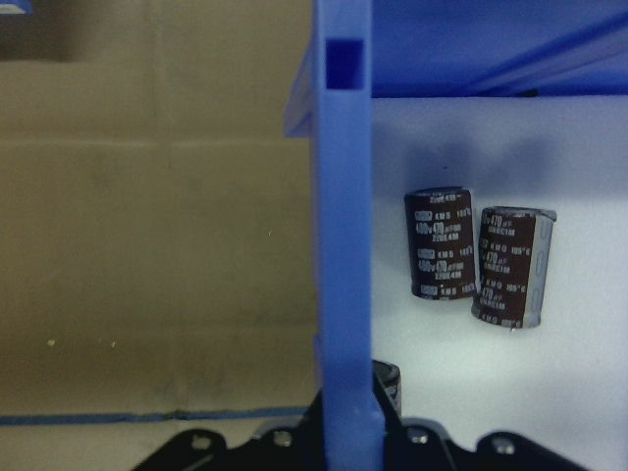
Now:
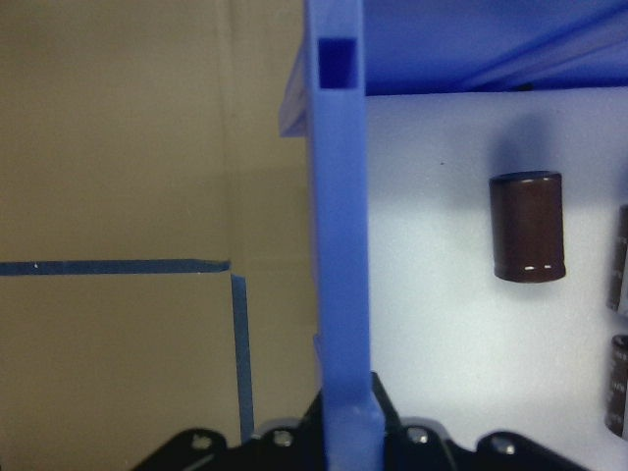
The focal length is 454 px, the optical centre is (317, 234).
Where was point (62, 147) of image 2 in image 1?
out of view
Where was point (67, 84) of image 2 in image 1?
out of view
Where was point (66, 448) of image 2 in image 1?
out of view
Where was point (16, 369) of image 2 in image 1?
out of view
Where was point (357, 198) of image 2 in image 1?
moved
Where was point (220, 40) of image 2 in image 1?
out of view
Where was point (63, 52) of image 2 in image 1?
out of view
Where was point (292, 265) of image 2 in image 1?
out of view
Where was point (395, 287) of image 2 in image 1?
out of view
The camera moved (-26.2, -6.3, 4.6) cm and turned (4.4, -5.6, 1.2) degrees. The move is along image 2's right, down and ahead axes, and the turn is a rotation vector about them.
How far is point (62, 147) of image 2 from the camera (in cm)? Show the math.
Same point in image 1: out of view, so can't triangulate
Depth by eye ≈ 30.5 cm
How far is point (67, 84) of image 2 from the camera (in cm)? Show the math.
Same point in image 1: out of view, so can't triangulate
Depth by eye ≈ 30.0 cm
